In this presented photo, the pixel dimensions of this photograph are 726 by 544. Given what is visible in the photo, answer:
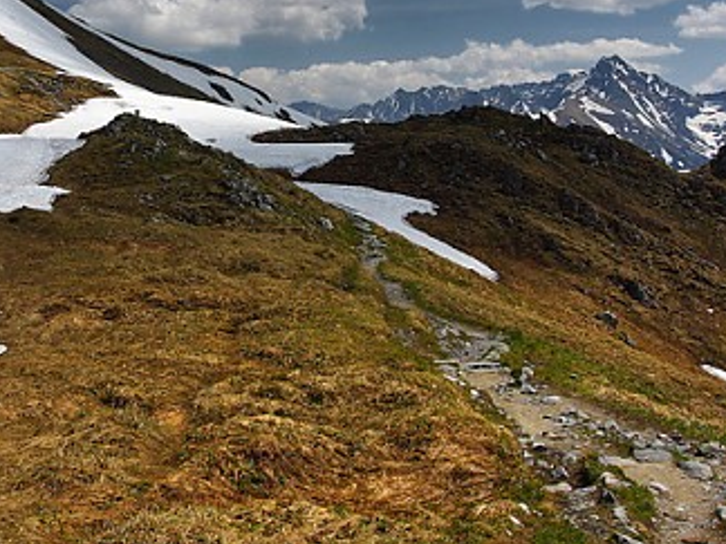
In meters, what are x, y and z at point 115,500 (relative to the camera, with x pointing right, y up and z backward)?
(-4.95, -4.56, -15.75)

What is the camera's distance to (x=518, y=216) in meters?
58.7

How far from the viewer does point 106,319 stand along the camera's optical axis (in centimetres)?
2729

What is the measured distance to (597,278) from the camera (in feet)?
179

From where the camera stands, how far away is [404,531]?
15.3 meters

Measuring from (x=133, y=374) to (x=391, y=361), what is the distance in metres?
7.80

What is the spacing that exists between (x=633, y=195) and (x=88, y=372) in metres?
63.2

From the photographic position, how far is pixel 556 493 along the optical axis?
17.9 meters

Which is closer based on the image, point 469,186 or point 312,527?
point 312,527

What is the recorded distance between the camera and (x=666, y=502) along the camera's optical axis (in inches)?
716

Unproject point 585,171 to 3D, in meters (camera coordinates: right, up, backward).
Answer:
(19.33, 9.25, -76.02)

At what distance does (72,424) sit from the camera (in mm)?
19006

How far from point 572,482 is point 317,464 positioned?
5.38 metres

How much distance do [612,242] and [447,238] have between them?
16.4 metres

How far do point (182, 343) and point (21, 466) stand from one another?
8763 mm

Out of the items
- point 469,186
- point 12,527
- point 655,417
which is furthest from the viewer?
point 469,186

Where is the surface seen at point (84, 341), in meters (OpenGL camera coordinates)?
(-9.07, -2.31, -25.12)

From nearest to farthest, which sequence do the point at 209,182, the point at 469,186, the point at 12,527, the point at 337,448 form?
1. the point at 12,527
2. the point at 337,448
3. the point at 209,182
4. the point at 469,186

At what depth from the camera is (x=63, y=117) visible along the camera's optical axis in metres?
69.1

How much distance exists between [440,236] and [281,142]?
2580 centimetres

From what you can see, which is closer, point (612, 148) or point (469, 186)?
point (469, 186)

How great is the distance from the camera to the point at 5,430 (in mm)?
18703

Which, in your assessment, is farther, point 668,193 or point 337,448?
point 668,193
